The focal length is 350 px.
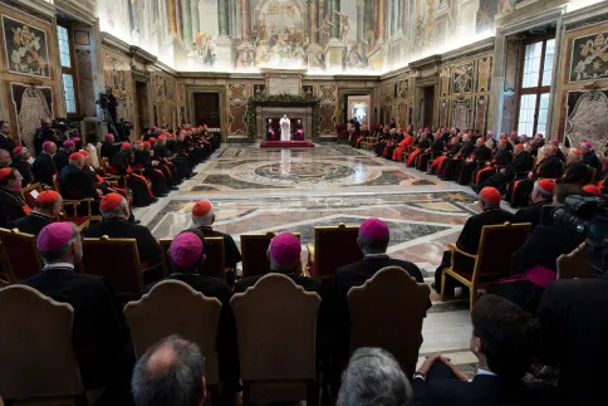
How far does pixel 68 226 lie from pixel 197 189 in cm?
653

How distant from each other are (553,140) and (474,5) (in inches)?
252

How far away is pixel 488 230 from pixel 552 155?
4.70 meters

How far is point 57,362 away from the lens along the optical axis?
6.39ft

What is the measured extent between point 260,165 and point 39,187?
7133mm

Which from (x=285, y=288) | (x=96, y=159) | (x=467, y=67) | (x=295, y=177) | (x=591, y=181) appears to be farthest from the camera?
(x=467, y=67)

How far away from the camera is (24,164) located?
18.5 ft

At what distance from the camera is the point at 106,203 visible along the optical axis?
323cm

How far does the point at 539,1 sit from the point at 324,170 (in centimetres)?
708

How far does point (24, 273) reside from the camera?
3.13 meters

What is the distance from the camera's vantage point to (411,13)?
15.9 m

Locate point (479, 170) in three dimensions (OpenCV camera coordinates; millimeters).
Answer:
(4237, -811, 8328)

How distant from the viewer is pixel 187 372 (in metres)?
1.14

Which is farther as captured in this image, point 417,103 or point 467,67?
point 417,103

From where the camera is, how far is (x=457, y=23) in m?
12.1

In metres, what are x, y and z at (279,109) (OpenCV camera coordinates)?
(-1.33, -5.26, 19.53)

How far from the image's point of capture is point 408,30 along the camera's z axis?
53.4 feet

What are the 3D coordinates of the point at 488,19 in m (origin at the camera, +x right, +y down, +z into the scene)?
(5.74, -5.73, 10.33)

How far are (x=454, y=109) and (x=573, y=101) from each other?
4.99 m

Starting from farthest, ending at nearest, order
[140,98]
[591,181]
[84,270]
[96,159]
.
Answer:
[140,98] > [96,159] > [591,181] > [84,270]

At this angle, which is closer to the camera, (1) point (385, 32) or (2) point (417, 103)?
(2) point (417, 103)

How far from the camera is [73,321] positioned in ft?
6.64

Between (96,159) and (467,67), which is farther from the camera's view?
(467,67)
